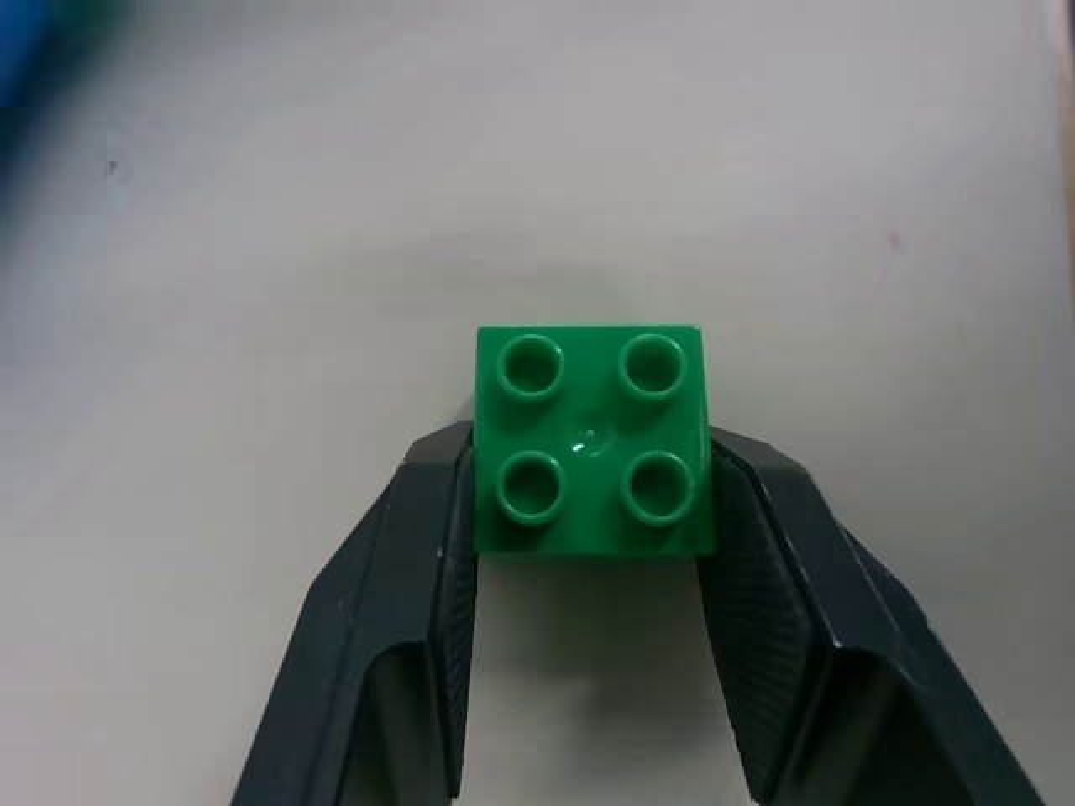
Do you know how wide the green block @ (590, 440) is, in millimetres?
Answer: 31
